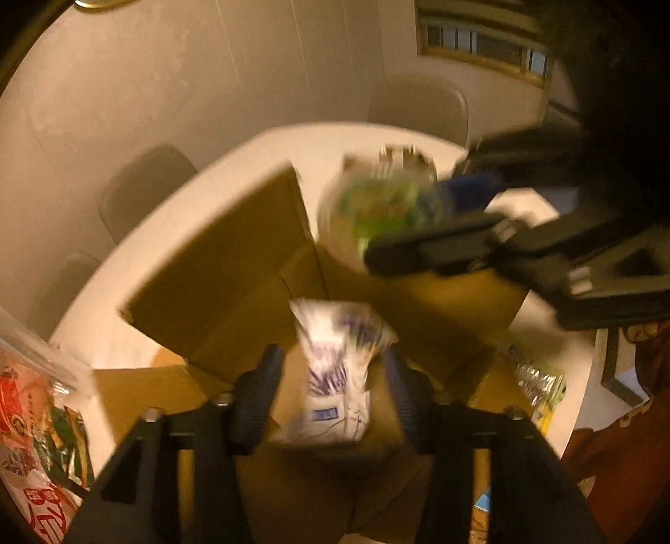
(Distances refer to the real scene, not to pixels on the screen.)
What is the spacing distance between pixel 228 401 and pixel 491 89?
189.8cm

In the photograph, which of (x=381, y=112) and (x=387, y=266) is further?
(x=381, y=112)

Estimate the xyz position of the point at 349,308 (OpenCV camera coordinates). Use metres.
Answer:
(0.013, 0.021, 0.219)

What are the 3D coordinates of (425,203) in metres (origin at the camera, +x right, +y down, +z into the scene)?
(0.035, -0.031, 0.093)

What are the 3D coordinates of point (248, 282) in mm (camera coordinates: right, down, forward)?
(-58, -1, 167)

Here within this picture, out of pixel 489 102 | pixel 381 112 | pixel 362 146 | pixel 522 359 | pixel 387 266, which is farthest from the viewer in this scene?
pixel 489 102

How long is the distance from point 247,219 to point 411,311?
121 millimetres

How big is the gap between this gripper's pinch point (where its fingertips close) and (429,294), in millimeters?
67

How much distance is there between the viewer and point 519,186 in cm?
8.5

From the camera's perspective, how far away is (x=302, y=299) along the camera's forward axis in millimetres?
224

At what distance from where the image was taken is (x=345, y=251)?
181mm

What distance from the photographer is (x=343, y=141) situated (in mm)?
520

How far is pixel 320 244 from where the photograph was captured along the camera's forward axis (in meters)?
0.190

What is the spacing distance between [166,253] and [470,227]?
0.478 metres

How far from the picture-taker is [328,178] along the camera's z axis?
0.439 meters

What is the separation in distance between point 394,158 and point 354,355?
278 mm

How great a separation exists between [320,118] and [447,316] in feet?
4.701

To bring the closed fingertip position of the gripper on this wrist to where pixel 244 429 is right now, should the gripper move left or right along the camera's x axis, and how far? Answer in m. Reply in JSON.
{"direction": "left", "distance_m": 0.027}

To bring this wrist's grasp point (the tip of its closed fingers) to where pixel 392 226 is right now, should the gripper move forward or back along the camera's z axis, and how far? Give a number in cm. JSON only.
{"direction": "back", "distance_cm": 3.7}

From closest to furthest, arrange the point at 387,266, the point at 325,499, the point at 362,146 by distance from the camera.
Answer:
the point at 387,266, the point at 325,499, the point at 362,146

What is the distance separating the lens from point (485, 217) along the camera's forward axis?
0.218 ft

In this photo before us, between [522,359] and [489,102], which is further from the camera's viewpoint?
[489,102]

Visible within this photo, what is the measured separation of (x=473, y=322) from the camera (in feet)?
0.448

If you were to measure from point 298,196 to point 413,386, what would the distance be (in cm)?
13.0

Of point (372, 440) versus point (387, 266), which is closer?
point (387, 266)

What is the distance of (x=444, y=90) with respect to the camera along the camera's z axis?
667mm

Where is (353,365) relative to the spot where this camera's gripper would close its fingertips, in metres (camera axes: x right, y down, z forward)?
(0.016, 0.036, 0.082)
